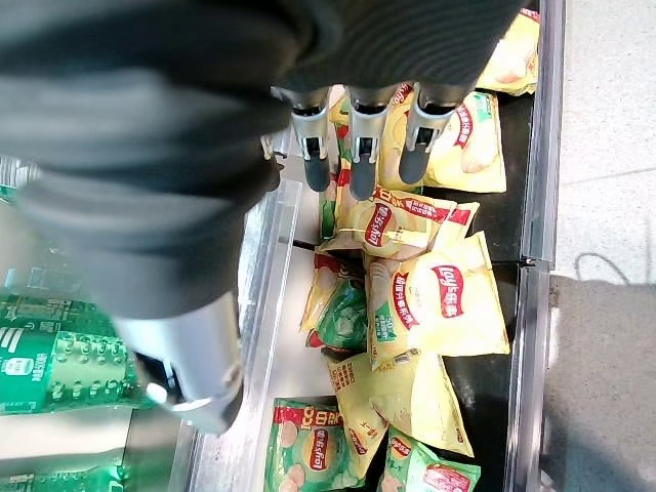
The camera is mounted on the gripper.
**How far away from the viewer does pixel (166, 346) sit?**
6.9 cm.

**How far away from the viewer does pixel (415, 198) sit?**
46.8 cm.

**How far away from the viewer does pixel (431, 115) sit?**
13.6 cm.

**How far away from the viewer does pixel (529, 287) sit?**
40.2 cm.

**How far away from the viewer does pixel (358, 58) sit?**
7.0 cm.

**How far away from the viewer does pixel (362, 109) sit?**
14.5 cm.

